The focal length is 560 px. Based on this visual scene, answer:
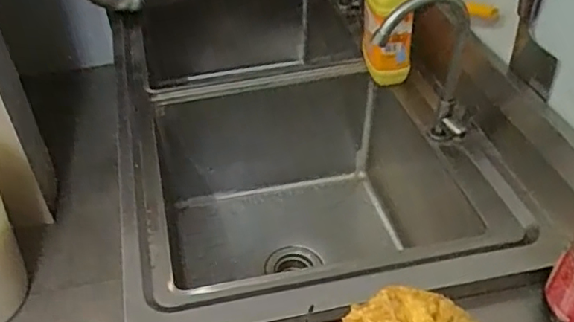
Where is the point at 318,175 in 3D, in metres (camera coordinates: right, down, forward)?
(0.071, 0.036, 1.329)

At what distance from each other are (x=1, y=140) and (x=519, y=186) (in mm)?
1269

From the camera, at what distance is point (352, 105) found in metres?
1.265

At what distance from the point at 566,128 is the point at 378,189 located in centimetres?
53.3

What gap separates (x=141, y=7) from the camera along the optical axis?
1.407 metres

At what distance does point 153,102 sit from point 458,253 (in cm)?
63.4

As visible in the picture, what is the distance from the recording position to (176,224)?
49.25 inches

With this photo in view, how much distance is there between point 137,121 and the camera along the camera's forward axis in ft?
3.648

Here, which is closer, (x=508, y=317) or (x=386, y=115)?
(x=508, y=317)

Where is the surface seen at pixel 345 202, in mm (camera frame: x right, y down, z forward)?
(134, 98, 1326)

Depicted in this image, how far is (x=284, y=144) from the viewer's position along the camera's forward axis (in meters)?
1.285

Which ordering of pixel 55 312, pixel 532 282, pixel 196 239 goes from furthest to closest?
pixel 55 312 → pixel 196 239 → pixel 532 282

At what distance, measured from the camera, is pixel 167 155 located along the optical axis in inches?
46.69

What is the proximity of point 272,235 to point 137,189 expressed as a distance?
472 mm

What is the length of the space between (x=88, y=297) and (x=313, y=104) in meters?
0.940

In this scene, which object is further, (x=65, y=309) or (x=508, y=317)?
(x=65, y=309)

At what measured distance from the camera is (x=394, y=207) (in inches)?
51.08

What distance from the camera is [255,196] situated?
1279 millimetres

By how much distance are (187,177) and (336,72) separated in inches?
15.30

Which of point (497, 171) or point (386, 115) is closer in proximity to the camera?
point (497, 171)

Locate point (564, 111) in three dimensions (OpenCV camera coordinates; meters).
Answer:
(0.377, -0.067, 0.823)

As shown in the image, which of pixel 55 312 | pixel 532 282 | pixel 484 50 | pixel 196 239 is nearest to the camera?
pixel 532 282

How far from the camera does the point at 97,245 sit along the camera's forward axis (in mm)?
1844
